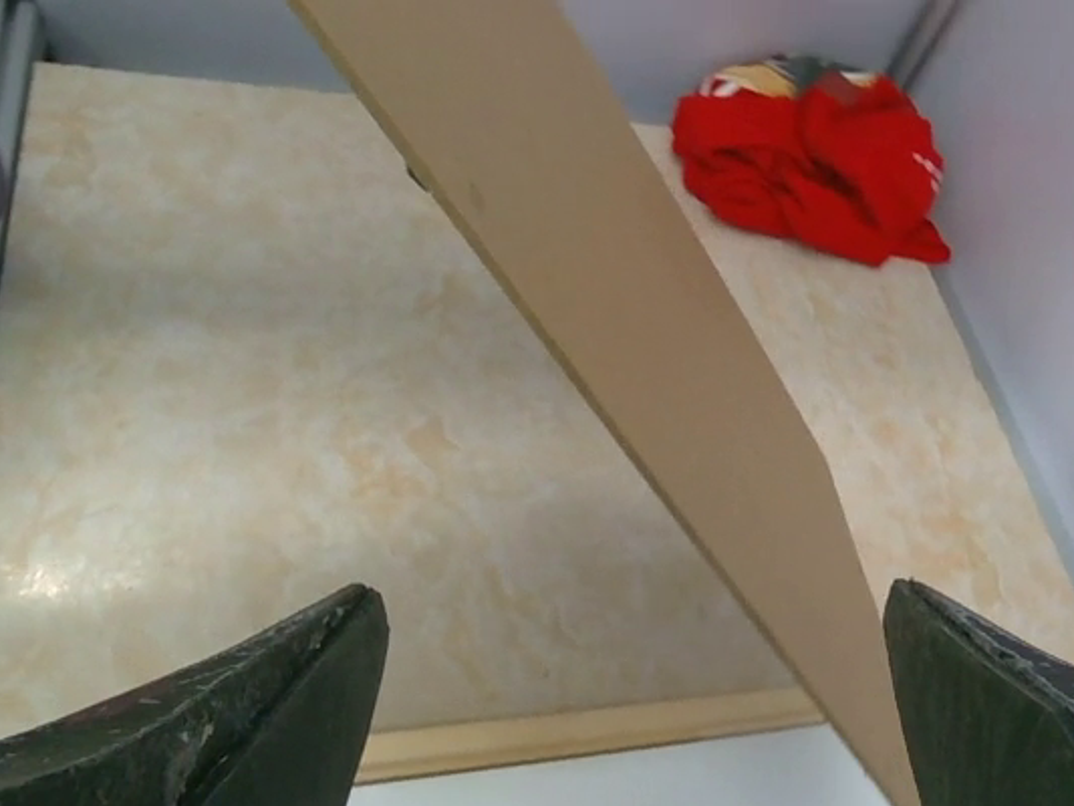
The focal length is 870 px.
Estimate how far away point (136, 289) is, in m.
0.54
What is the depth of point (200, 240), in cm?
57.4
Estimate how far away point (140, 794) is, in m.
0.08
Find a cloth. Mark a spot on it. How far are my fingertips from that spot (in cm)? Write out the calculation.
Where the fingertips would meet: at (634, 610), depth ≈ 14.9 cm
Cloth: at (809, 152), depth ≈ 73.3 cm
Ahead = object depth - fingertip depth = 73.3 - 14.9 = 58.4 cm
Right of the fingertips ≈ 13.2 cm
Down from the fingertips ≈ -30.5 cm
Total distance = sqrt(ahead^2 + right^2 + down^2) = sqrt(58.4^2 + 13.2^2 + (-30.5)^2) = 67.2 cm
